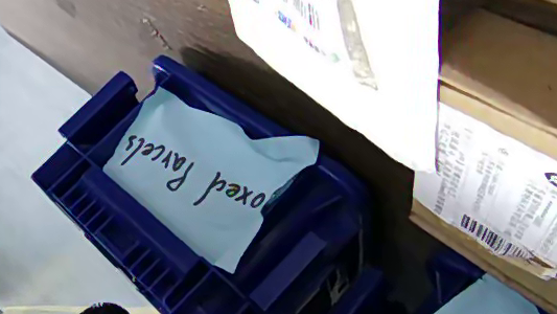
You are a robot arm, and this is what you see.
Depth estimate for the point at 100,219, please.
(1) 173 millimetres
(2) 773 millimetres
(3) 365 millimetres
(3)

What distance separates the point at 427,53 from the camera?
(1) 364 millimetres
(2) 192 millimetres
(2)

I'd like the distance from the camera to the point at 264,169.
(1) 365 millimetres
(2) 3177 millimetres
(3) 751 millimetres
(4) 1544 millimetres
(1)

i need the depth for the point at 251,307
(1) 486 millimetres
(2) 318 millimetres
(3) 208 millimetres
(2)

depth from camera for the point at 79,214
(1) 375 millimetres
(2) 526 millimetres
(1)

How far is the point at 258,275 from me, looking through this camera?
(1) 328 millimetres
(2) 166 millimetres
(1)

what depth is the point at 364,143 at
(1) 176 millimetres
(2) 334 millimetres
(3) 93 millimetres
(4) 633 millimetres
(2)

From the point at 79,214, how far is the point at 364,143?
(1) 109 millimetres
(2) 35 millimetres
(3) 61 millimetres
(4) 192 millimetres
(4)

